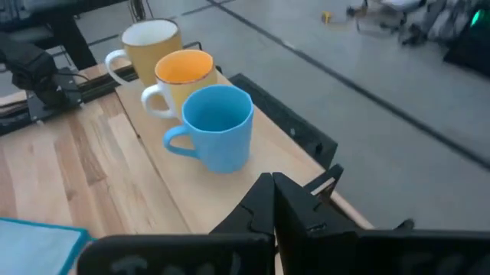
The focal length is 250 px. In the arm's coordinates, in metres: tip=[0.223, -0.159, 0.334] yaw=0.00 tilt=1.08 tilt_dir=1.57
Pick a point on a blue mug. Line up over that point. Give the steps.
Blue mug: pixel (218, 125)
Where the gripper would land: below the image
Gap right in the image ~ -0.049 m
Gap up in the image ~ 0.186 m
Image right, in the arm's axes = (cos(yaw), sin(yaw)) = (cos(0.00), sin(0.00)) = (1.000, 0.000)
Image up, in the arm's axes = (-sin(yaw), cos(yaw)) = (0.000, 1.000)
Move = gap right * image right + gap up * image up = -0.049 * (1.000, 0.000) + 0.186 * (0.000, 1.000) = (-0.049, 0.186) m
Target = tip + move = (0.223, -0.159) + (-0.049, 0.186) = (0.174, 0.027) m
Distance to move = sqrt((-0.049)**2 + 0.186**2) = 0.192 m
Lined up before the move (within 0.02 m)? 0.192 >= 0.02, so no
